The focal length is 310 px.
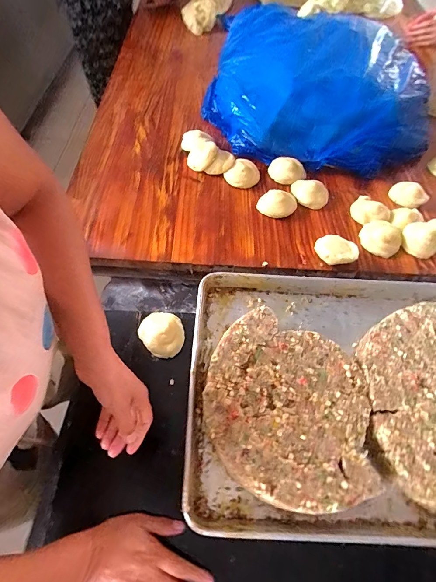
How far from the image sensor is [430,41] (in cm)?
123.2

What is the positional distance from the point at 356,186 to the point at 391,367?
0.461 m

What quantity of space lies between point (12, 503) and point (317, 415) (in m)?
0.525

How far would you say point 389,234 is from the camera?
652 millimetres

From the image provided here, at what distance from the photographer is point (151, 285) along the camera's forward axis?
2.155 feet

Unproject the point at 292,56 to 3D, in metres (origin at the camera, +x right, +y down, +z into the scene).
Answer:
(0.196, -0.612, 0.819)

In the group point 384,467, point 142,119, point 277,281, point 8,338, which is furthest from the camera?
point 142,119

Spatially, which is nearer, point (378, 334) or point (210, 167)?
point (378, 334)

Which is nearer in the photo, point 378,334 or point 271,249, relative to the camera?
point 378,334

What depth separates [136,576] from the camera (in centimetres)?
38.5

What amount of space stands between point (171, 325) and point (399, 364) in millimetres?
392

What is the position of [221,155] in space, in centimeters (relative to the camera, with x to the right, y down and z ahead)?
(0.8, -32.4, 75.0)

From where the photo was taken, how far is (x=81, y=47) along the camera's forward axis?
131.9 cm

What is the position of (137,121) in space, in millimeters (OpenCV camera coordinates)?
(-216, -457, 845)

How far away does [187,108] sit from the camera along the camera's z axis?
897 millimetres

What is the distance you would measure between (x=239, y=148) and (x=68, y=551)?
0.813m

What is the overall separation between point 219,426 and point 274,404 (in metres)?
0.089

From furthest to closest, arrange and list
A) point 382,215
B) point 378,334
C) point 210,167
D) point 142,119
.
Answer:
point 142,119, point 210,167, point 382,215, point 378,334

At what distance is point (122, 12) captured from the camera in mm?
1255

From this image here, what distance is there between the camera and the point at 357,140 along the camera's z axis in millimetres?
755

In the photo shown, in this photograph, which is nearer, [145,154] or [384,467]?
[384,467]

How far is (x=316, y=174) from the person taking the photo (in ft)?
2.526

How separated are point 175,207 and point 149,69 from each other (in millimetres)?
662
